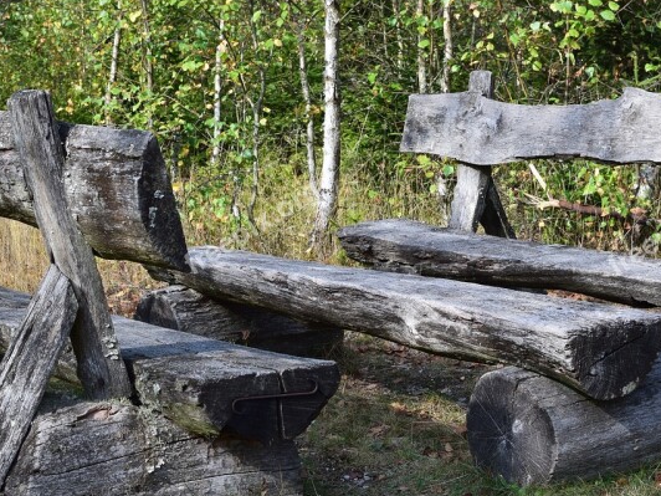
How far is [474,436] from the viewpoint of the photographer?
4.32 m

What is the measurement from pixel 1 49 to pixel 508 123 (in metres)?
8.08

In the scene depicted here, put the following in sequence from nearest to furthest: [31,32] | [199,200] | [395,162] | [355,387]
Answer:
[355,387], [199,200], [395,162], [31,32]

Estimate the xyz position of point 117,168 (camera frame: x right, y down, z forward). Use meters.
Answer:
(-0.63, -0.23, 3.10)

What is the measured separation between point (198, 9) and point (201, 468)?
310 inches

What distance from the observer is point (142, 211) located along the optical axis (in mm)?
3072

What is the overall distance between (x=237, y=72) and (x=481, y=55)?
2366mm

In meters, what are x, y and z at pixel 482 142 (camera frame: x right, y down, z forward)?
(0.97, -0.67, 6.82)

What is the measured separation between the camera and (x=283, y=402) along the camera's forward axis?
348 centimetres

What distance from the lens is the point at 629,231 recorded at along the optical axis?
8592mm

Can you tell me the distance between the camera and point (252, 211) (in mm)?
8991

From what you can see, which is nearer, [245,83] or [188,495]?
[188,495]

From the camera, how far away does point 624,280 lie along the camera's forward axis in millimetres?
5412

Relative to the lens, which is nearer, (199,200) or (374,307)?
(374,307)

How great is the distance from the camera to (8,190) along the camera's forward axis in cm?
351

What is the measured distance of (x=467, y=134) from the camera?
22.7 ft

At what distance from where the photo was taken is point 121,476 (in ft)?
11.1

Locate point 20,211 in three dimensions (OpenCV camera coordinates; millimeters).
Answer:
(-1036, -121, 3518)

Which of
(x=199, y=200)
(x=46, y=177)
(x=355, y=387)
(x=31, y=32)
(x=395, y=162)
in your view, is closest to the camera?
(x=46, y=177)

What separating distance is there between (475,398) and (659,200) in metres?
4.79

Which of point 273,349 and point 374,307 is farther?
point 273,349

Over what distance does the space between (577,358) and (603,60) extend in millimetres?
6692

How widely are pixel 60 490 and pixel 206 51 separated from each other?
7553mm
